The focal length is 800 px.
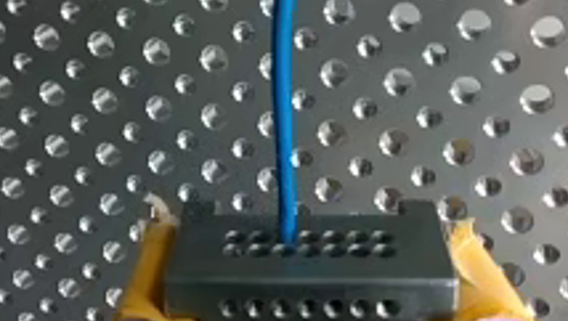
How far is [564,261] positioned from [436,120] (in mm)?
60

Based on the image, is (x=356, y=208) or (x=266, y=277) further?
(x=356, y=208)

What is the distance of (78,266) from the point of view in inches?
12.12

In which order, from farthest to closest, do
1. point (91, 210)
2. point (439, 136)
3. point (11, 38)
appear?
point (91, 210)
point (11, 38)
point (439, 136)

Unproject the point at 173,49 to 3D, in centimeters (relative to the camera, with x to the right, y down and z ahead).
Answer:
(-3.6, -3.6, 25.9)

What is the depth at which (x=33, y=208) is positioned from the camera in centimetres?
30.3

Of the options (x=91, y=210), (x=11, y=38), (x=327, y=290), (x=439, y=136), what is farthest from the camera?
(x=91, y=210)

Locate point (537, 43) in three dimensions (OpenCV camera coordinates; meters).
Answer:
(0.072, -0.033, 0.225)

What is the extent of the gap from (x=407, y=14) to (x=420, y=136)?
0.038 meters

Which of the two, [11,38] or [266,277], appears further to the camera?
[11,38]

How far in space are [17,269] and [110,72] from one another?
0.322 ft

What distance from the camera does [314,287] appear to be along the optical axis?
10.6 cm

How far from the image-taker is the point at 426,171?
254 millimetres

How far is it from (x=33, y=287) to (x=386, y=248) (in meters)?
0.238

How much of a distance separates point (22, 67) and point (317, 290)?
20.4cm

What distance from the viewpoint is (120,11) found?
259mm

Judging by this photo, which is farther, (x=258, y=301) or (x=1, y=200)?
(x=1, y=200)

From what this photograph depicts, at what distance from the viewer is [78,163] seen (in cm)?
28.8

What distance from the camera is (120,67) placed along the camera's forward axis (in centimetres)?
26.7

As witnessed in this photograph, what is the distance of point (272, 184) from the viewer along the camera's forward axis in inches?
10.64

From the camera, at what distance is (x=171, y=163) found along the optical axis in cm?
27.7

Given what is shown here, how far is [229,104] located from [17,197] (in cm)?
9.8

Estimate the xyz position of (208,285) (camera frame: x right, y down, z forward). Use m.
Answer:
(-0.010, 0.017, 0.107)
